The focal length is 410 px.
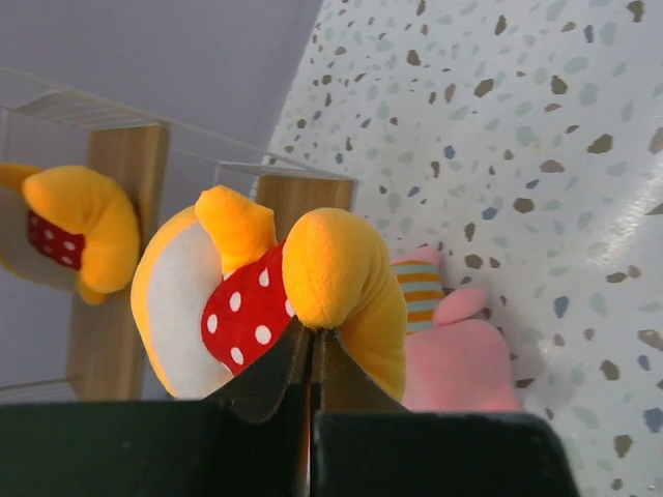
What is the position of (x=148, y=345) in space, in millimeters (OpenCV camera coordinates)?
(-96, 47, 202)

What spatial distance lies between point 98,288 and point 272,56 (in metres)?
0.436

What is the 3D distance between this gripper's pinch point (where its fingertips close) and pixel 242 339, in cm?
3.6

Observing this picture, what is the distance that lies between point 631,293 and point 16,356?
0.644 meters

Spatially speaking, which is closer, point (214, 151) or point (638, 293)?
point (638, 293)

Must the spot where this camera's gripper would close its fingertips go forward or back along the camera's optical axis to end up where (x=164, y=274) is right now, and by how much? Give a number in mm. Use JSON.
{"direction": "forward", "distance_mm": 45}

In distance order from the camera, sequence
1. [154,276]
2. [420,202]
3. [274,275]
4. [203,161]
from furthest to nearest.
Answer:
[203,161] > [420,202] > [154,276] > [274,275]

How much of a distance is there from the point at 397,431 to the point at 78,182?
324 millimetres

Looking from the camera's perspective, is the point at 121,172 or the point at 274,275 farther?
the point at 121,172

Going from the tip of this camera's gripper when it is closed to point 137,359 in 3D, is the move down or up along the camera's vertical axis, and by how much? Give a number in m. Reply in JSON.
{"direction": "down", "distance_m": 0.067}

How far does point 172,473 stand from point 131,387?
365 millimetres

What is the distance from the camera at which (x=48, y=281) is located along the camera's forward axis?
0.363 metres

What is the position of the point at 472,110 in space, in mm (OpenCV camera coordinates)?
(139, -146, 414)

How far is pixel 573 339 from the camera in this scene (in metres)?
0.341

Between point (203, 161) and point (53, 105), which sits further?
point (203, 161)

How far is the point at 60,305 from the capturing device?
1.612 ft

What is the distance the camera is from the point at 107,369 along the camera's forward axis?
0.377 metres

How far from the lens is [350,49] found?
0.530 m

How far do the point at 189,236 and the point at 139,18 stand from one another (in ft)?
1.343

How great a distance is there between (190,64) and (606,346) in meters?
0.558

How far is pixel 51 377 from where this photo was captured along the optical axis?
49.9 cm

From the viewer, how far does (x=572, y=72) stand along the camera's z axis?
13.92 inches

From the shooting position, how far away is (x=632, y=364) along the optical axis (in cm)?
31.4

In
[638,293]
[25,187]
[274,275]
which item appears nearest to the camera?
[274,275]

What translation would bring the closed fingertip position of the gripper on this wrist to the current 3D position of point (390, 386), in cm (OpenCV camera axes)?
(2.8, 2.7, 0.6)

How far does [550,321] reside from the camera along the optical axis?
13.93 inches

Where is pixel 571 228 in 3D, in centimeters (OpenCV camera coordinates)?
(20.2, -2.0, 34.8)
